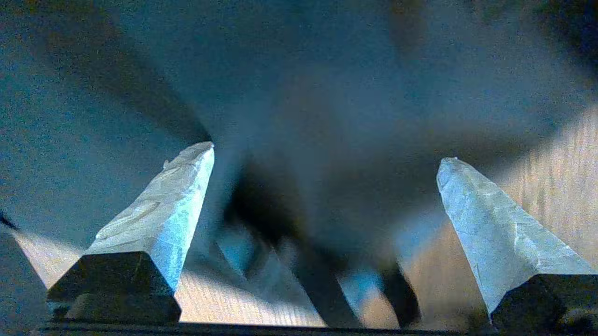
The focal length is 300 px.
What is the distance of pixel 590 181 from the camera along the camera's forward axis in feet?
1.23

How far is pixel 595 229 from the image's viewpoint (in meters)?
0.41

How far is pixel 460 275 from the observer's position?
39.8cm

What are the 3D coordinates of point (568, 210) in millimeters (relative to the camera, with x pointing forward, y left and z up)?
(389, -350, -51)

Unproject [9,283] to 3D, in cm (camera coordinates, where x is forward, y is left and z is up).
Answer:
(24.8, 24.1, -9.4)

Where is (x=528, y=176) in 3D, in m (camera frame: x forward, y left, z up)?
(0.346, -0.265, -0.006)

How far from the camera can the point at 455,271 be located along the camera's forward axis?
1.287ft

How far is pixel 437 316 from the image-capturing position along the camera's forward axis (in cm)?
42.1

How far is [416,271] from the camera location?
1.226 feet

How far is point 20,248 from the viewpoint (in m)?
0.24

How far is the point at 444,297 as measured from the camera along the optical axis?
1.344 feet

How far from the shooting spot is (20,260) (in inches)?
9.59
